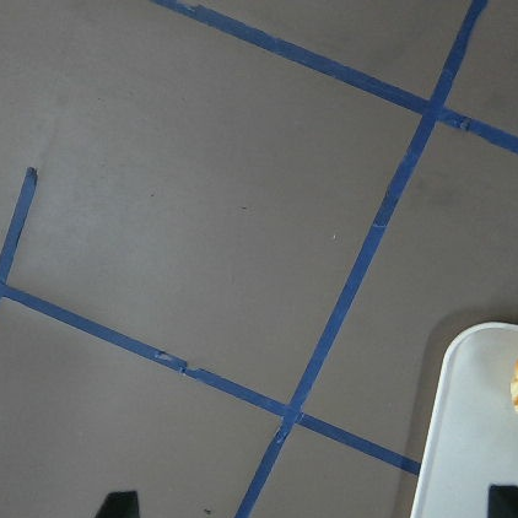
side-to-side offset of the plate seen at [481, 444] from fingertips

Maybe 0.145 meters to the right.

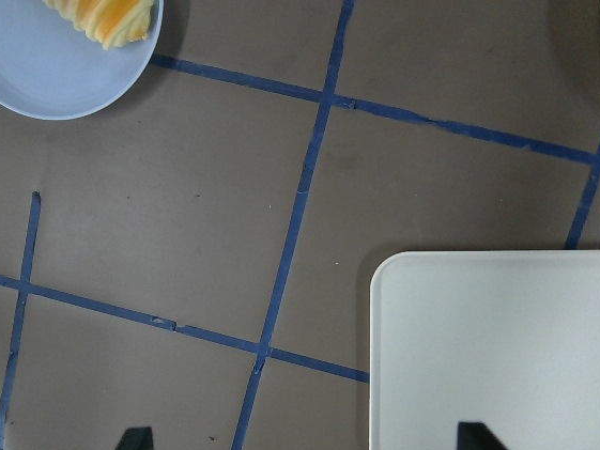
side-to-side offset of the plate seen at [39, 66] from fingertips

Maybe 0.220 meters to the left.

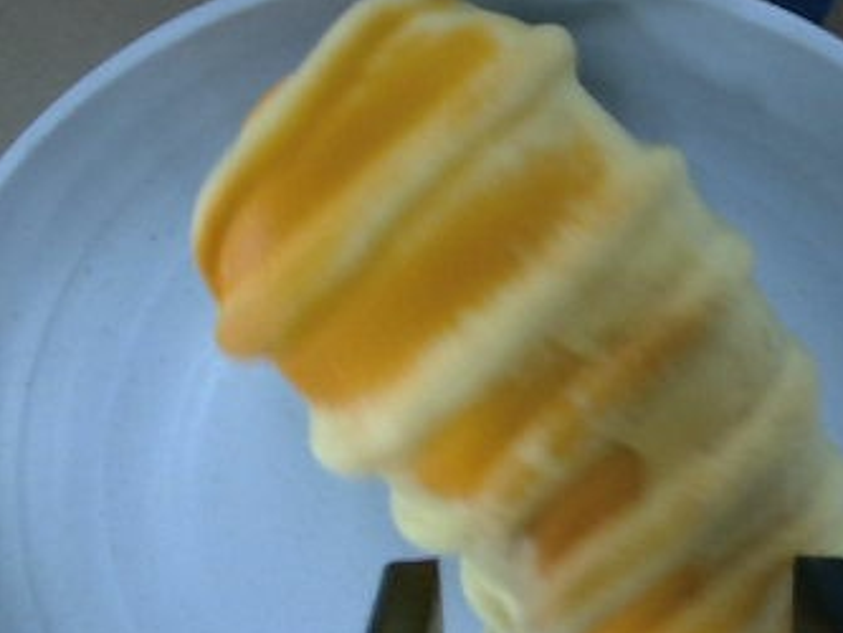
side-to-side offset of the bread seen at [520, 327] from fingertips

Maybe 0.013 meters to the left.

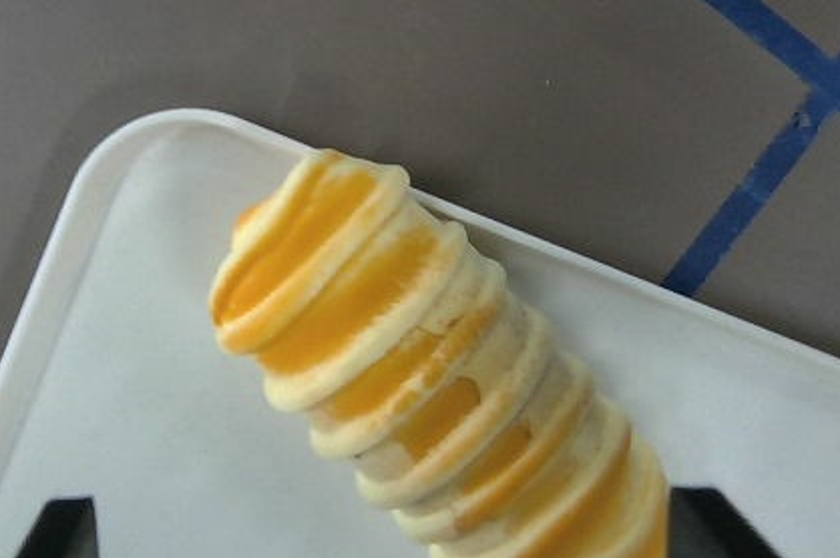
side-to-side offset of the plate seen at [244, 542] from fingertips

Maybe 0.030 meters to the left.

